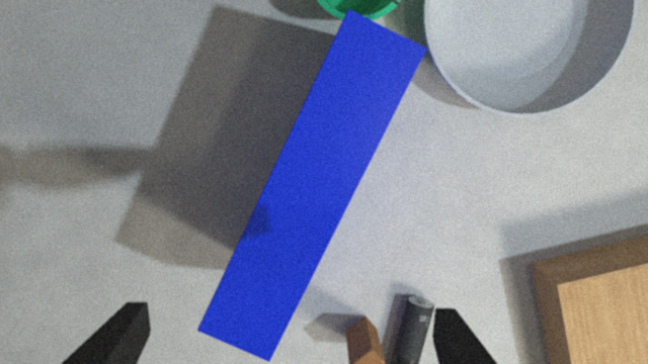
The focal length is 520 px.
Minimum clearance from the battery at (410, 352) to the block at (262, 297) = 9.0 centimeters
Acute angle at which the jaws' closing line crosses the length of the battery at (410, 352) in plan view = 79°
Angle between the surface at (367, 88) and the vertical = 90°
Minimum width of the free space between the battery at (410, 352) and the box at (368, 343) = 1.5 centimeters
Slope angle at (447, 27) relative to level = 29°
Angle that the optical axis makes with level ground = 80°
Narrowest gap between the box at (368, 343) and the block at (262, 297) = 6.5 centimeters
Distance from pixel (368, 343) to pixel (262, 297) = 12.7 centimeters
